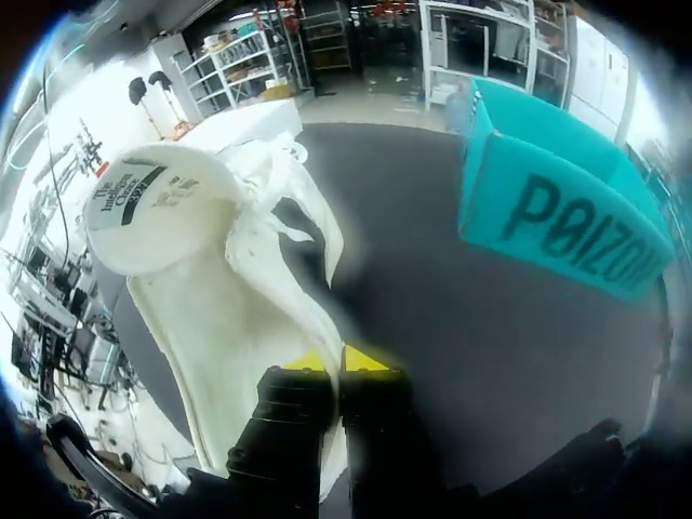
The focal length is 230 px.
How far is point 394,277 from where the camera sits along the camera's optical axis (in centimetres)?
26.0

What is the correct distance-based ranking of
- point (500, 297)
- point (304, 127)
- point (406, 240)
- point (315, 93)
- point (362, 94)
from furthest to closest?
point (315, 93)
point (362, 94)
point (304, 127)
point (406, 240)
point (500, 297)

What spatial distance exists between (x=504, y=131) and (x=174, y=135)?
5218 mm

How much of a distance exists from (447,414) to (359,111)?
2.854m

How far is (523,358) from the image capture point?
173 mm

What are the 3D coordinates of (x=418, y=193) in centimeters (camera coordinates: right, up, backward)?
(12.4, 10.6, -32.5)

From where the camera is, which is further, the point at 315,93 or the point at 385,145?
the point at 315,93

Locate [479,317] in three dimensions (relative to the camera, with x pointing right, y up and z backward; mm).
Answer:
(156, -61, -212)

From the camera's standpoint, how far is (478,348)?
19.5 centimetres

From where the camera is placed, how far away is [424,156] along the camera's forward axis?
0.376m

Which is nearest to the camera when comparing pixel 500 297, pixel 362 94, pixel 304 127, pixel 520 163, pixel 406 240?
pixel 520 163

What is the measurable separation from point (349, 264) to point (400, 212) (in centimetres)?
10.8

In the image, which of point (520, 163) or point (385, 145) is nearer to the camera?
point (520, 163)

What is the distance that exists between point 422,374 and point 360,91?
3774mm

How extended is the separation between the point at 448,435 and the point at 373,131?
555 millimetres

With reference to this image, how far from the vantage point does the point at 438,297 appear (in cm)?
23.6

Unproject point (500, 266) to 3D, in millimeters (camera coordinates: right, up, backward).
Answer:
(205, -5, -237)

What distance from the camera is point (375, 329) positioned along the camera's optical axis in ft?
0.761

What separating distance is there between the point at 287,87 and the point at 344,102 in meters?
0.888

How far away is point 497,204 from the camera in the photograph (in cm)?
19.5

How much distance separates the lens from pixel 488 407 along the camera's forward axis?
0.159m

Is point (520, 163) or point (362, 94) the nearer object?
point (520, 163)

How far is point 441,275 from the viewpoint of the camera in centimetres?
24.9
